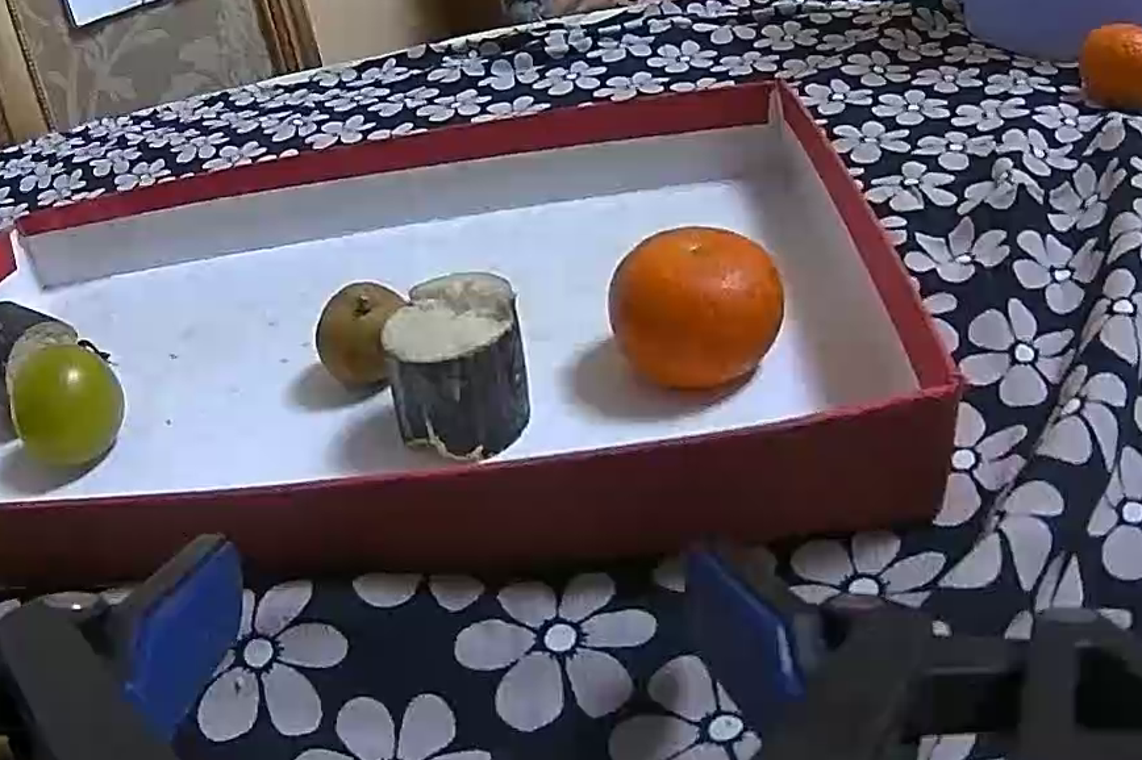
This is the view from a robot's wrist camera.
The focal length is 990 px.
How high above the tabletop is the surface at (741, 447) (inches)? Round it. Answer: 1
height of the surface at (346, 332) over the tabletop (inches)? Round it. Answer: 1
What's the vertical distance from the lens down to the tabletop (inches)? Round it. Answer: 6
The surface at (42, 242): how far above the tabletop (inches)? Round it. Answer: 1
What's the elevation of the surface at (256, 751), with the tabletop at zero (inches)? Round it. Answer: 0
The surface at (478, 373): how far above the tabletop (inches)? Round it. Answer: 1
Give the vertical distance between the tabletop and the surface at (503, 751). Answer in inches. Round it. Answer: 0
